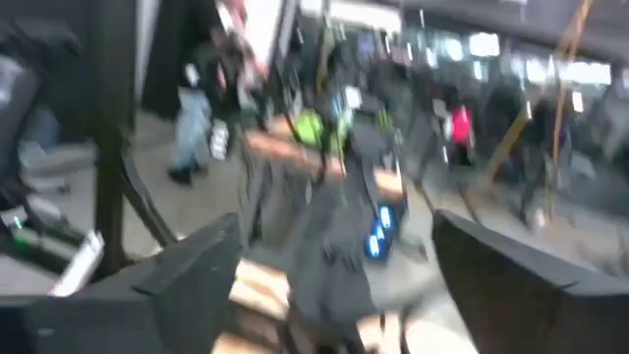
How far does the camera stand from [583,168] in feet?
12.016

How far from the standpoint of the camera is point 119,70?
41.3 cm

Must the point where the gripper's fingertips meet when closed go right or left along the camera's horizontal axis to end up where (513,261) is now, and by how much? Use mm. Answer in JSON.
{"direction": "right", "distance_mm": 34}

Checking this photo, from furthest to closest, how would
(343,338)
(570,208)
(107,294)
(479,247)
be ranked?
(570,208)
(343,338)
(479,247)
(107,294)

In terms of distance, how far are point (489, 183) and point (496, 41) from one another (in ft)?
5.235

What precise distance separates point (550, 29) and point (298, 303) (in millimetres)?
4207

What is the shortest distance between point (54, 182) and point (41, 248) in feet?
6.275

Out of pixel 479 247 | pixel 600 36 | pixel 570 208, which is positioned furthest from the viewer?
pixel 570 208

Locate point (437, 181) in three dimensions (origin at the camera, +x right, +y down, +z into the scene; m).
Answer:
(1.514, 0.062, 3.848)

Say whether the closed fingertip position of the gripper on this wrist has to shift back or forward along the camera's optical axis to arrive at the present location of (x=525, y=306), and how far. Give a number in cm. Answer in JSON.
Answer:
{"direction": "back", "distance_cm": 4.2}

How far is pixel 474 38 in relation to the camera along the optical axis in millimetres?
3357

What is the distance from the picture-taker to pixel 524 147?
3.656 meters

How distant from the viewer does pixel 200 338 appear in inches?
3.04

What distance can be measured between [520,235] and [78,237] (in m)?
3.773

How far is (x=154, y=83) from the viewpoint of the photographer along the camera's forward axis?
10.470 ft

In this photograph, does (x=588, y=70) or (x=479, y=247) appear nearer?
(x=479, y=247)

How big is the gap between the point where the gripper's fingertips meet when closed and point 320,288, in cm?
16.1

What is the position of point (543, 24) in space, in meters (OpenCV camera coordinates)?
(2.380, -1.561, 3.244)

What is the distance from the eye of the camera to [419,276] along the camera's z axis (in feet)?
7.409

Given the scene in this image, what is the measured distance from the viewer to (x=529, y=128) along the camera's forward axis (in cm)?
358.1

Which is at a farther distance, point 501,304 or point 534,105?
point 534,105

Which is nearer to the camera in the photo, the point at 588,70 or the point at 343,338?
the point at 343,338

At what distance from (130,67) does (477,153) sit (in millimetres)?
3967

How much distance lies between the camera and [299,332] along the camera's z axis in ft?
0.859

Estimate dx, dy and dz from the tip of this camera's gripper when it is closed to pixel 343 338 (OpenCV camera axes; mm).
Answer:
(13, 106, 135)

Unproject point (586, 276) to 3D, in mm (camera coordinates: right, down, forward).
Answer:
(54, 20, 63)

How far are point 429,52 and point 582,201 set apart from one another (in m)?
2.576
